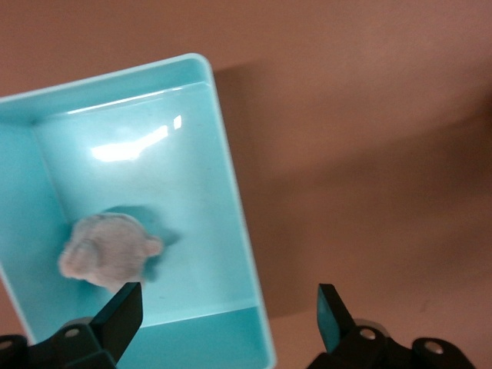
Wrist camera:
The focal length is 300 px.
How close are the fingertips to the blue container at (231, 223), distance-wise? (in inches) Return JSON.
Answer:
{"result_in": 8.6}
